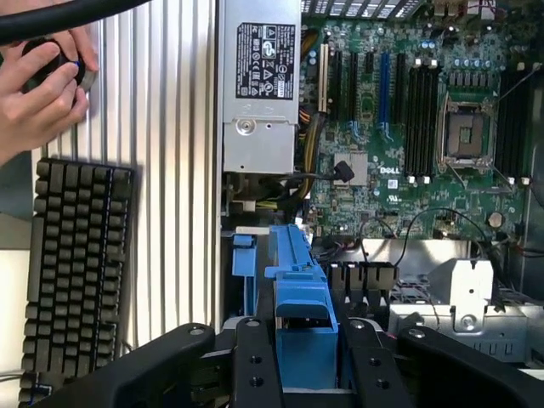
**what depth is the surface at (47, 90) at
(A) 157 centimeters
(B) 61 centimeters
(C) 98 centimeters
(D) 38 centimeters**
D

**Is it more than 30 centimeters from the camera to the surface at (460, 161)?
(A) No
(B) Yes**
B

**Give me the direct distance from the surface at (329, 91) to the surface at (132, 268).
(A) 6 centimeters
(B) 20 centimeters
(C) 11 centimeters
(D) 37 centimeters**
D

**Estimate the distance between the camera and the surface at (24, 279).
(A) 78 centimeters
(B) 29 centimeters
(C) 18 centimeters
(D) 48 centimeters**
D

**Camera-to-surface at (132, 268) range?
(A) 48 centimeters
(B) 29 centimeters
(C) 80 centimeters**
A

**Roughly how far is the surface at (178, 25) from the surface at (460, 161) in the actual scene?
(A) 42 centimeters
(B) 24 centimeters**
A

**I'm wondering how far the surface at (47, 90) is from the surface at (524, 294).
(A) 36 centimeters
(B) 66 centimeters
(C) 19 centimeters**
B

